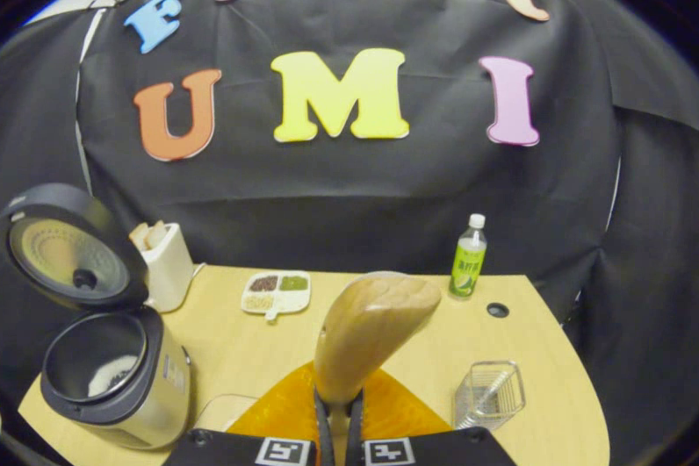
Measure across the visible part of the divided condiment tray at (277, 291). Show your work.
Actual size ≈ 16.4 cm
Edges: (241, 296), (309, 296)
Size in the image = 309 - 241 = 68 px
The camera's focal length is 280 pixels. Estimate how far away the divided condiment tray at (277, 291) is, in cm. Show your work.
Depth = focal length * actual size / size in the image = 280 * 16.4 / 68 = 67.5 cm
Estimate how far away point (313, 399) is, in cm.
10.0
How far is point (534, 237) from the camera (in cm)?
73.7
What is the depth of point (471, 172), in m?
0.691
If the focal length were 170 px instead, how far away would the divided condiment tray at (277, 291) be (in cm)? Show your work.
Depth = focal length * actual size / size in the image = 170 * 16.4 / 68 = 41.0 cm
